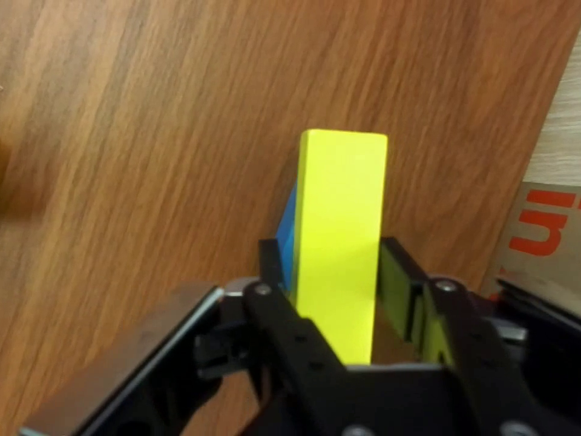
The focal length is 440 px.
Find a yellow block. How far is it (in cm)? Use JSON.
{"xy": [343, 156], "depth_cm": 15.5}
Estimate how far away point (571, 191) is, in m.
0.20
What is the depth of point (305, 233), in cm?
15.4
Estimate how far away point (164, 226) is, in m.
0.19
